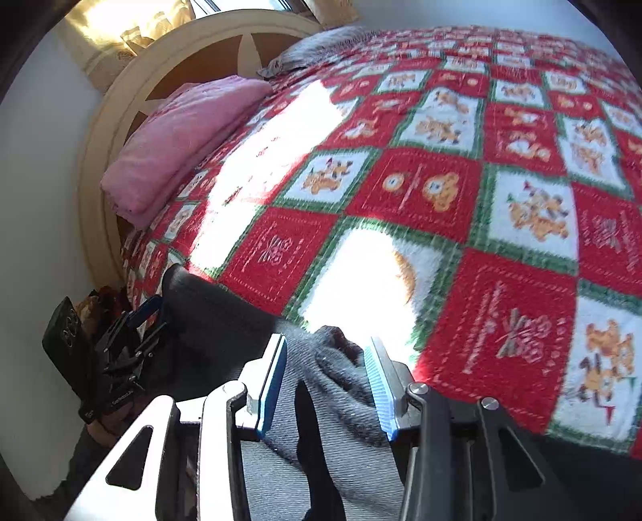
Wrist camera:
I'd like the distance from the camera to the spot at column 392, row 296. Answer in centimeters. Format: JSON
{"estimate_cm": 13.5}
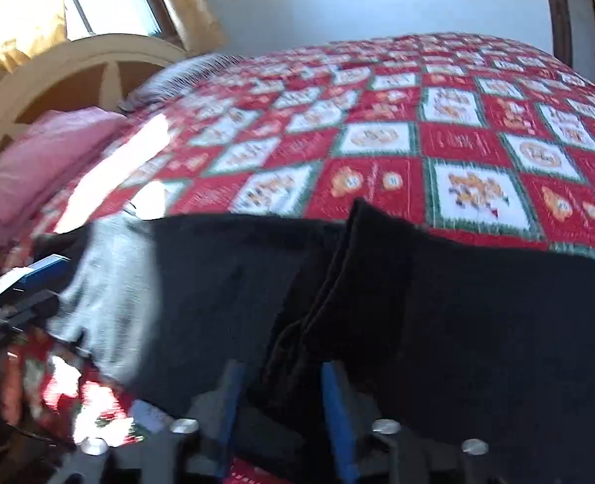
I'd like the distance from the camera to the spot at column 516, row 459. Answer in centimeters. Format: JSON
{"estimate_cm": 8.0}
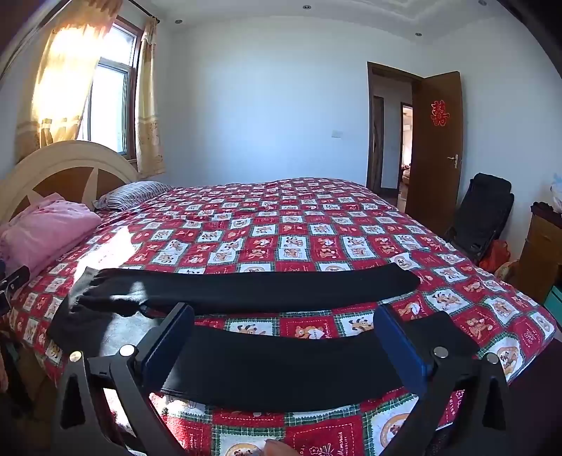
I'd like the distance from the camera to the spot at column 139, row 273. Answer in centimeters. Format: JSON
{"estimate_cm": 42.5}
